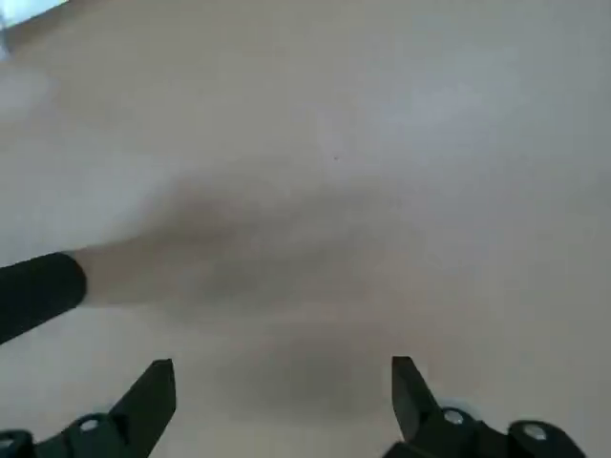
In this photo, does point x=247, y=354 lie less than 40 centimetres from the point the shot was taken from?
Nope.
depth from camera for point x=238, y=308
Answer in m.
~0.534 metres.
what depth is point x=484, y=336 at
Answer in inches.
~18.4 inches.
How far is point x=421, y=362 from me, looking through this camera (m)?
~0.493 metres.
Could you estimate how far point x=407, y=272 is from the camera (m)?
~0.472 metres.
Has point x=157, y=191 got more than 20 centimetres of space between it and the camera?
Yep.
